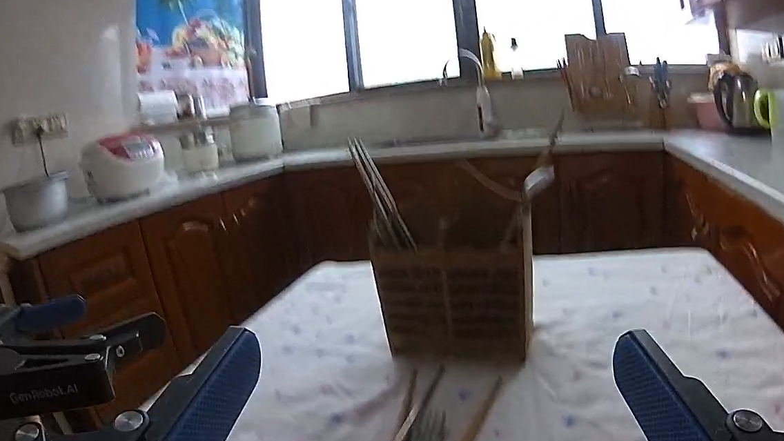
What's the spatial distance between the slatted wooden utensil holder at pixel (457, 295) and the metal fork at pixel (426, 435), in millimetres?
Roughly 135 millimetres.

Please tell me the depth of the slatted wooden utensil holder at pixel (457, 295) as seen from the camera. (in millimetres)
386 millimetres.

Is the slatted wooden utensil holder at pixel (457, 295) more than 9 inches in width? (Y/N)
N

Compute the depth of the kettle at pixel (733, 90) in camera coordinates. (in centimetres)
It's about 116.4 centimetres away.

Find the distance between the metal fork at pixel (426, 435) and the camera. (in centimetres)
It's roughly 29.3 centimetres from the lens.

